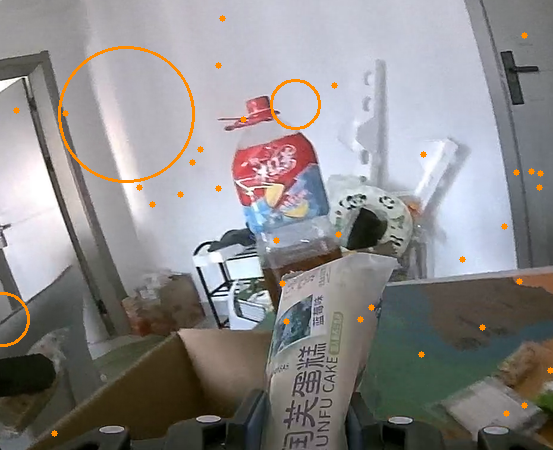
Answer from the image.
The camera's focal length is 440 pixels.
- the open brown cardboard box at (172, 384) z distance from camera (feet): 1.2
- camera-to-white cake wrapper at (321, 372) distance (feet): 0.4
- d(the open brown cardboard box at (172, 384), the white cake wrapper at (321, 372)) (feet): 1.0
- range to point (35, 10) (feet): 7.8
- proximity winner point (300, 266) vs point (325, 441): point (325, 441)
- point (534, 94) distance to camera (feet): 5.1
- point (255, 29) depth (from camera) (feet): 6.7
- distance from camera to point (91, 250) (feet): 9.0
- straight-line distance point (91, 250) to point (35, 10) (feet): 5.6
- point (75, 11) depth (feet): 8.3
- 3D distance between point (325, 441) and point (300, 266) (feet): 1.4
